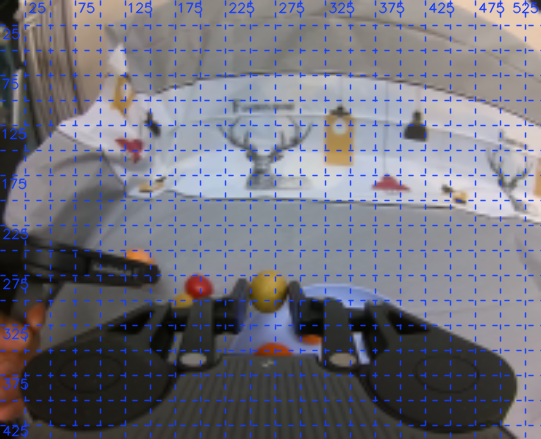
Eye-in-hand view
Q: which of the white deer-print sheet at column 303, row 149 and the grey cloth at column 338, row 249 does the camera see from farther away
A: the white deer-print sheet
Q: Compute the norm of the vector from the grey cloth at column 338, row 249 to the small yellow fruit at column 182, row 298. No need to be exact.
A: approx 21 cm
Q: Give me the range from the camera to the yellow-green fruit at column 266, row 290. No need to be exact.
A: Depth: 13 cm.
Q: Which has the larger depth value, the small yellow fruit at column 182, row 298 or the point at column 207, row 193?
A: Farther: the point at column 207, row 193
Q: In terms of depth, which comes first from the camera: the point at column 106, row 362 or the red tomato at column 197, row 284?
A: I'd say the point at column 106, row 362.
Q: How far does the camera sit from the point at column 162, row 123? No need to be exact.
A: 50 cm, roughly.
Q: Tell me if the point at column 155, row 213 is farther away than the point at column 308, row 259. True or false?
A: True.
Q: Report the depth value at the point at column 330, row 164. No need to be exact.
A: That's 51 cm.
